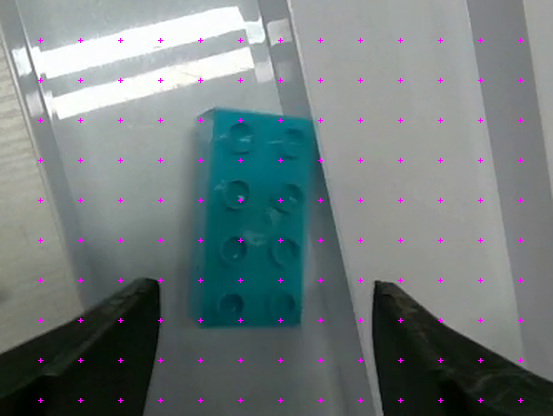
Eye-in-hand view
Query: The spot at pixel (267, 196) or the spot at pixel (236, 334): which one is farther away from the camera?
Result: spot at pixel (236, 334)
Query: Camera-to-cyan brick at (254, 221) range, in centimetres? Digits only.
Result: 17.6
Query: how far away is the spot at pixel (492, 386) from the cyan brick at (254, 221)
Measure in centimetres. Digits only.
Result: 10.7
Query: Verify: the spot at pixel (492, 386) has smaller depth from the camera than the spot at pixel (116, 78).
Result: yes
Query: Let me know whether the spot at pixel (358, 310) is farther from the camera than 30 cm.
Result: no
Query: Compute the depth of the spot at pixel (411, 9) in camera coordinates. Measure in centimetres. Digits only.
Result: 21.1
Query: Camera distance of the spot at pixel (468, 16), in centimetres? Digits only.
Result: 21.7
